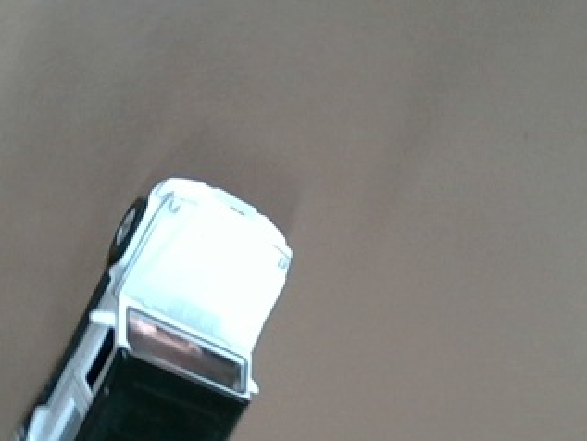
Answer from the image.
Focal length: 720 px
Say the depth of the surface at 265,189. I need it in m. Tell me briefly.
The camera is 0.249m from the surface at 265,189.

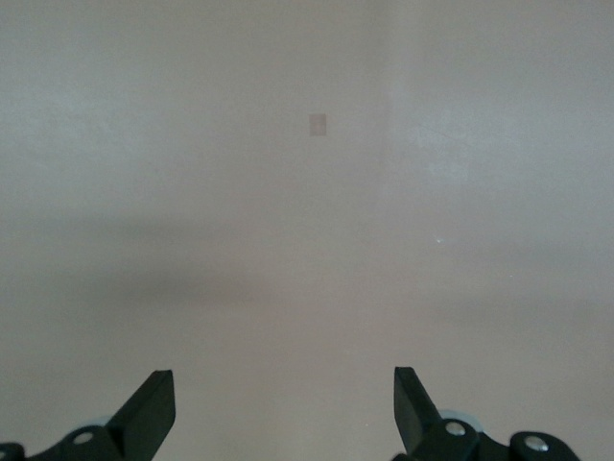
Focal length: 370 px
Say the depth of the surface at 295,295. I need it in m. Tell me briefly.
The camera is 0.562m from the surface at 295,295.

